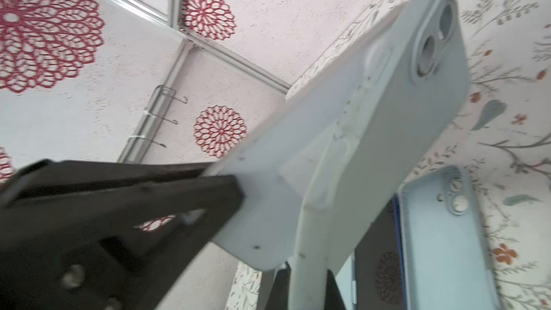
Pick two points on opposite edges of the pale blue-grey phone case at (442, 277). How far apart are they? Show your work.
Physical span: about 7.7 cm
Edges: (405, 286), (491, 267)
Apparent span = sqrt((491 - 405)^2 + (286 - 267)^2) = 88 px
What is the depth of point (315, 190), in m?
0.080
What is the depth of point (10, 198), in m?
0.093
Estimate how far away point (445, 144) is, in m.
0.266
